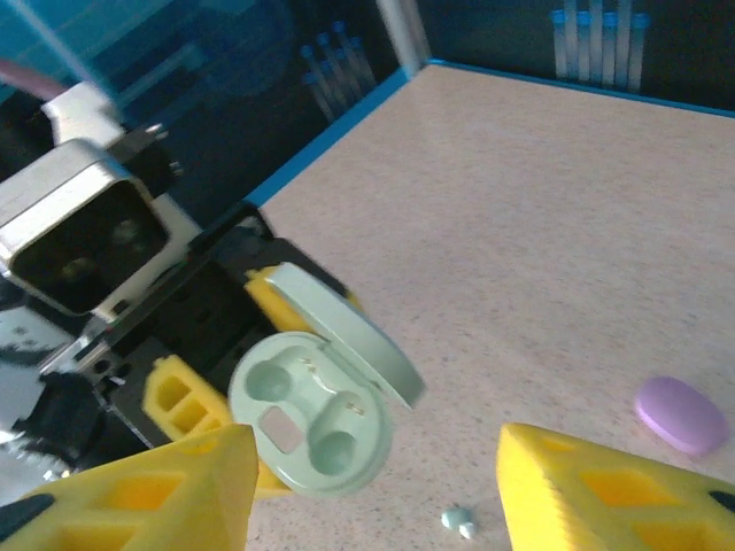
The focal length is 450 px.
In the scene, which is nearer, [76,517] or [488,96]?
[76,517]

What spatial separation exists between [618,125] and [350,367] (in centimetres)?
56.9

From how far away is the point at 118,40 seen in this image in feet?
2.017

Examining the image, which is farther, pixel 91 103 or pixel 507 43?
pixel 507 43

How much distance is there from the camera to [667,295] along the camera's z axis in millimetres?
407

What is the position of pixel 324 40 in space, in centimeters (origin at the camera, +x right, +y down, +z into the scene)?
(-7.8, -42.0, 78.3)

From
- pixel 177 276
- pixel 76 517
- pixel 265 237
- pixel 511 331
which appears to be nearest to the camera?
pixel 76 517

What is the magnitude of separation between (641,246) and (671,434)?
0.200m

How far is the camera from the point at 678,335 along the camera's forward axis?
383 millimetres

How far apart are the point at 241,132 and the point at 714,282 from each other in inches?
27.39

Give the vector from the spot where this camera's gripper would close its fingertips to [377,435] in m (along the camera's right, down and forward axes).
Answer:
(0.001, 0.011, 0.039)

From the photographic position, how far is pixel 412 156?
685 millimetres

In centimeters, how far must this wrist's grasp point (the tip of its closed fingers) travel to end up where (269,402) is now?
6.0

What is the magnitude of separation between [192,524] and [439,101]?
77.8 centimetres

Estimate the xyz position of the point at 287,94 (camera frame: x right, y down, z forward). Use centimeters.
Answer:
(-14.4, -32.7, 78.9)

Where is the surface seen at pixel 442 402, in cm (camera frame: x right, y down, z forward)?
(7.0, 11.7, 43.0)

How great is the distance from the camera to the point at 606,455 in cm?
7.4

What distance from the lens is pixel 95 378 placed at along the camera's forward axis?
0.169 m

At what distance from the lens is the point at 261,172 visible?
2.709 feet

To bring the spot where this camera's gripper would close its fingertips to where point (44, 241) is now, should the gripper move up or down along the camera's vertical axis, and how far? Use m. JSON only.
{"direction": "up", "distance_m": 0.045}

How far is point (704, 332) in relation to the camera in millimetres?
377

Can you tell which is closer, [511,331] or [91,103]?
[91,103]

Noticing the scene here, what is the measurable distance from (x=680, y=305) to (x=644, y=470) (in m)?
0.404

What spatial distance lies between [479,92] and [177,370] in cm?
70.1

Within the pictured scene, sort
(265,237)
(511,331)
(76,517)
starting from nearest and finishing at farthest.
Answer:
(76,517), (265,237), (511,331)

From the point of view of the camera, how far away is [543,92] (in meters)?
0.658

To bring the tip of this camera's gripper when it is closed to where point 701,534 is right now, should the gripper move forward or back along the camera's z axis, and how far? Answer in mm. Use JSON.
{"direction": "back", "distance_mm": 36}
